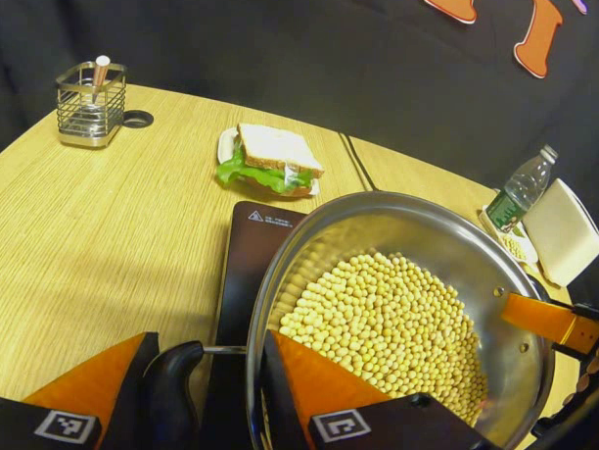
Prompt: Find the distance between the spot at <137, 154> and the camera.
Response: It's roughly 14.3 in from the lens.

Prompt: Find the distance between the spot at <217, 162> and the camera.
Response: It's roughly 16.3 in from the lens.

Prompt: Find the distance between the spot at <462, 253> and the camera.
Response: It's roughly 10.2 in from the lens.

